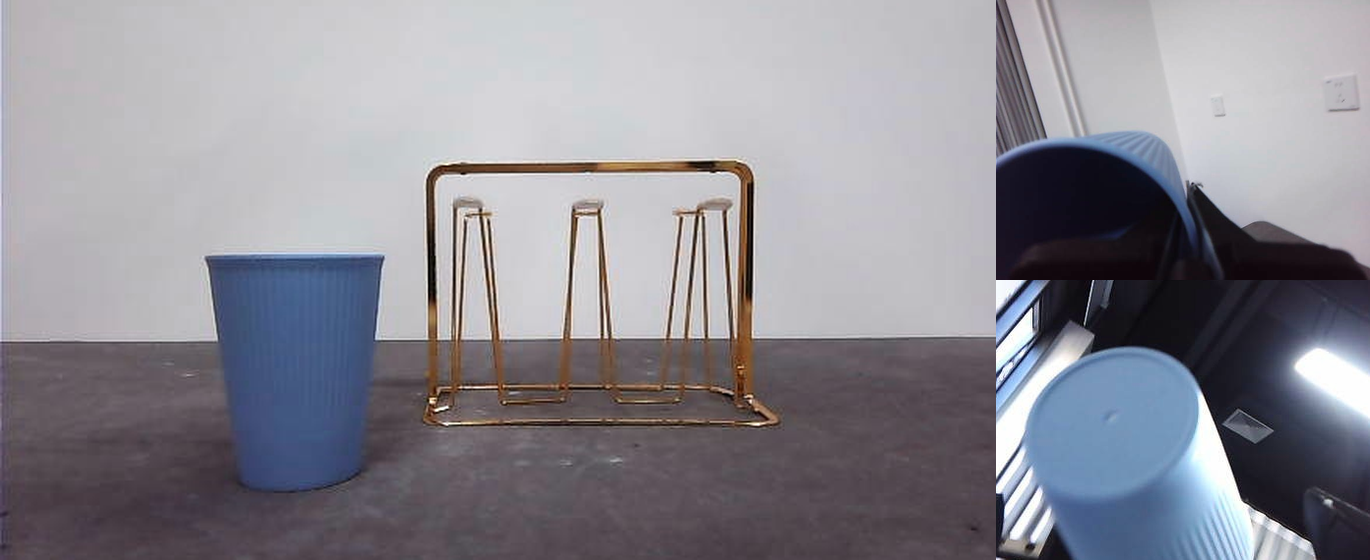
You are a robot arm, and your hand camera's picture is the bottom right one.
Pick the nearer of point x=1345, y=549 and point x=1156, y=552. Point x=1345, y=549 sits closer.
Pick the nearer of point x=1336, y=520 and point x=1146, y=367. Point x=1336, y=520 sits closer.
Pick the nearer of point x=1241, y=535 and point x=1093, y=435. Point x=1093, y=435 sits closer.
Check: point x=1150, y=389 nearer than 10 inches to camera? True or false? True
Point x=1156, y=552 is how far from point x=1093, y=435, in inches? Estimated: 1.7 inches.
What distance is there between point x=1241, y=535 and point x=1150, y=389, in inches? It comes to 2.6 inches.
